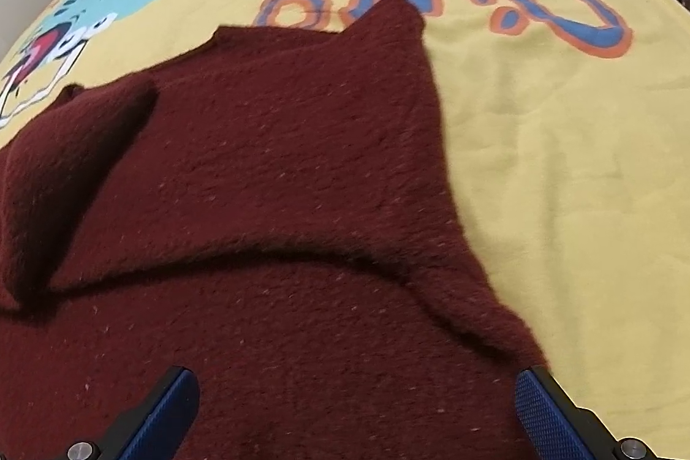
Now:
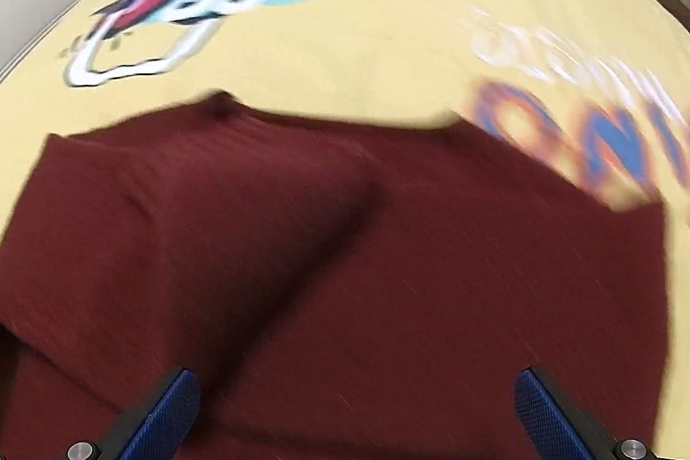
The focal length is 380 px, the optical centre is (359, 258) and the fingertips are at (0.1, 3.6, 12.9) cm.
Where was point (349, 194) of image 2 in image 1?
[126, 100]
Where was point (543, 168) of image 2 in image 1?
[300, 32]
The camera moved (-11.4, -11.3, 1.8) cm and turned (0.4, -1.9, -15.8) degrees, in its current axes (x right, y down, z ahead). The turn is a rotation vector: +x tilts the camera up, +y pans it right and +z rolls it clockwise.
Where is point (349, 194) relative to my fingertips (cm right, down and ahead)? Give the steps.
Match in image 1: (126, 100)
Lens distortion: too large to triangulate
Estimated depth ≈ 19.8 cm
Right of the camera = (x - centre x) * depth / focal length = (349 - 359) * 19.8 / 380 = -0.5 cm
Down from the camera = (y - centre y) * depth / focal length = (194 - 258) * 19.8 / 380 = -3.3 cm
From the fingertips = (right, down, depth) - fingertips = (-0.5, -3.3, 19.8) - (0.1, 3.6, 12.9) = (-0.6, -6.9, 6.9) cm
Would the fingertips close on that exact spot? no
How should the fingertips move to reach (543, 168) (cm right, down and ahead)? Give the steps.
Match in image 1: (300, 32)
Lens distortion: too large to triangulate
Estimated depth ≈ 22.4 cm
Right of the camera ≈ 12.0 cm
Down from the camera ≈ -5.9 cm
From the fingertips = (right, down, depth) - fingertips = (12.0, -5.9, 22.4) - (0.1, 3.6, 12.9) = (11.9, -9.5, 9.5) cm
Would the fingertips close on that exact spot? no
